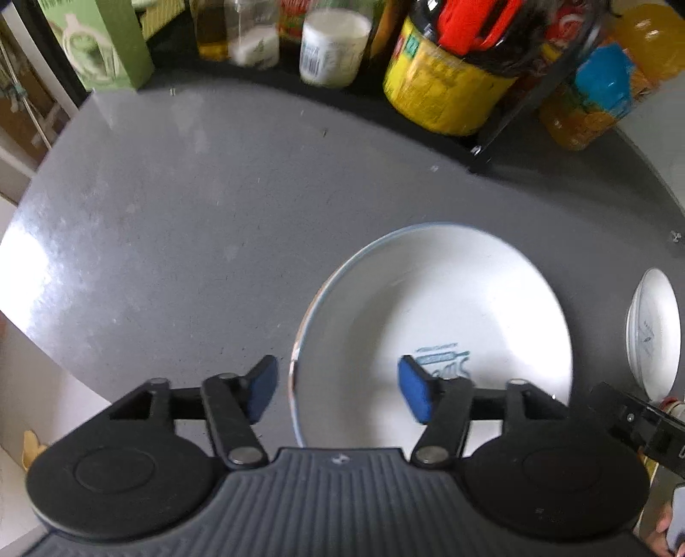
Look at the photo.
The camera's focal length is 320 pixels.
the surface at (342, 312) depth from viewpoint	19.6 cm
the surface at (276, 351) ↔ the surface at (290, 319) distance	2.3 cm
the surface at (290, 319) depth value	21.1 cm
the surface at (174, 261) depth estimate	20.5 cm
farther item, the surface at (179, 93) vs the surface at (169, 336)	the surface at (179, 93)
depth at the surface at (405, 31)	17.4 cm
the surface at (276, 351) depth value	20.6 cm
